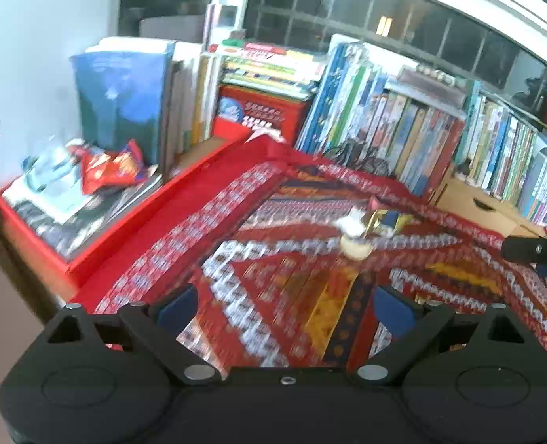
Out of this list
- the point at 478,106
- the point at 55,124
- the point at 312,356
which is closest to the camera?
the point at 312,356

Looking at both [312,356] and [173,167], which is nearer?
[312,356]

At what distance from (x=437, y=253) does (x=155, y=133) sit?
1.891ft

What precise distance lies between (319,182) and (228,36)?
48.8 cm

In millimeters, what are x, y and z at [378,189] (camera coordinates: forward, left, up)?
(655, -243, 76)

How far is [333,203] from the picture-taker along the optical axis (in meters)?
0.58

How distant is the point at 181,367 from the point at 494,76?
1.01 m

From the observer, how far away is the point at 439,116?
0.57 metres

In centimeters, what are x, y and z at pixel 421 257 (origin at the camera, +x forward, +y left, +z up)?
(50.9, -27.9, -7.0)

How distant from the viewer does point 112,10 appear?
1.399 ft

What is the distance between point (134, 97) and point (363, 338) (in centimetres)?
51.5

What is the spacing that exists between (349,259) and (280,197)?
180mm

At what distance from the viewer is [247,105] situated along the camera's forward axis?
677 mm

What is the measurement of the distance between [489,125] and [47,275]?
0.94 m

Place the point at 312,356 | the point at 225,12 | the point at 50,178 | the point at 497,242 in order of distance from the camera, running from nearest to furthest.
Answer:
1. the point at 312,356
2. the point at 50,178
3. the point at 497,242
4. the point at 225,12

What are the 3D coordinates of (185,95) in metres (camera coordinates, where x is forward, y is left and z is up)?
(0.556, 0.185, 0.261)

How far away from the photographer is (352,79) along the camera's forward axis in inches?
22.89

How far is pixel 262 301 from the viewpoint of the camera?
0.39 metres

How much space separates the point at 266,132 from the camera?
695 mm

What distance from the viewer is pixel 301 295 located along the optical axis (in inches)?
15.83

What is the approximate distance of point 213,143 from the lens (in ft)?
2.29

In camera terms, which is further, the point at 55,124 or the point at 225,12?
the point at 225,12

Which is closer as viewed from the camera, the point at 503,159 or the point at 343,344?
the point at 343,344
